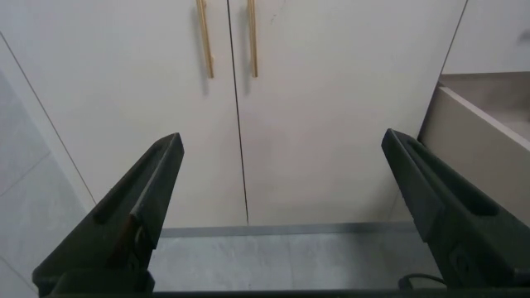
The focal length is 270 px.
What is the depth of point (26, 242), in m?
0.57
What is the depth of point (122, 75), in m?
0.52
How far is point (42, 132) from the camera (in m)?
0.60
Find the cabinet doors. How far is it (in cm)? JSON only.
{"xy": [330, 108], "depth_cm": 57.5}
